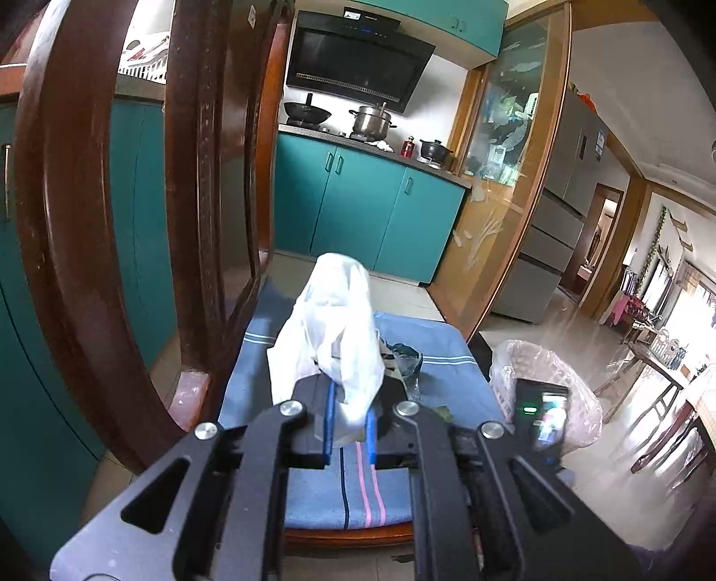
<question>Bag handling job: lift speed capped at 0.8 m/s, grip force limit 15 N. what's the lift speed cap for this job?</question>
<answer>The lift speed is capped at 0.8 m/s.</answer>
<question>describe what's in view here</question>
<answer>A gripper holds a white bag over a blue cloth-covered chair seat, with a kitchen with teal cabinets behind it and a bright room off to the right.</answer>
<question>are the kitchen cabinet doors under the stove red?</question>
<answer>No, they're teal.</answer>
<question>Camera-wise, point column 318, row 150 or point column 407, row 515, which is closer? Reply in plain English.</question>
<answer>The nearer one is point column 407, row 515.</answer>
<question>How far does point column 318, row 491 sit from the basket seen at column 546, row 371? Use millimeters. No need to be exact. Reply in plain English.</question>
<answer>I'd say 548 millimeters.</answer>
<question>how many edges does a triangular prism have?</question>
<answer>Nine edges</answer>
<question>which of the basket seen at column 546, row 371 and point column 423, row 91 does the camera see from farther away
Reply in plain English.</question>
<answer>That would be point column 423, row 91.</answer>
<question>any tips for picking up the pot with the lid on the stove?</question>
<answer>Keep it level, watch for heat</answer>
<question>Which has the larger distance to the camera, point column 318, row 491 or point column 185, row 99? Reply in plain English.</question>
<answer>It would be point column 318, row 491.</answer>
